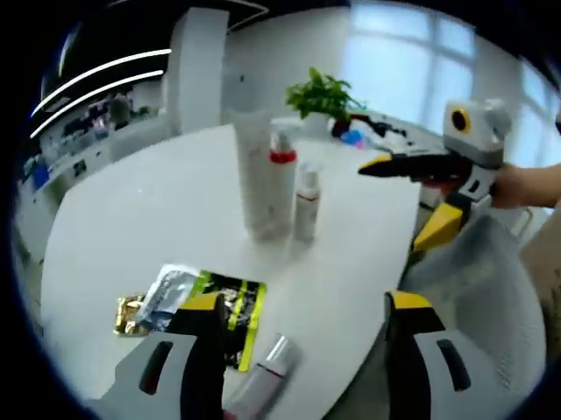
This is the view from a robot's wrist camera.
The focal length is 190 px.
In this image, the depth of point <247, 344> is roughly 15.8cm.
In this image, the depth of point <217, 205> is roughly 35.1cm.
In this image, the depth of point <213, 281> is roughly 21.4cm.
In this image, the depth of point <209, 201> is roughly 35.8cm.
In this image, the depth of point <271, 200> is roughly 26.3cm.
In this image, the depth of point <145, 180> is roughly 41.3cm.
Point <259, 342> lies at roughly 16.3cm from the camera.
Point <209, 201> and point <213, 281> sit about 19.9cm from each other.
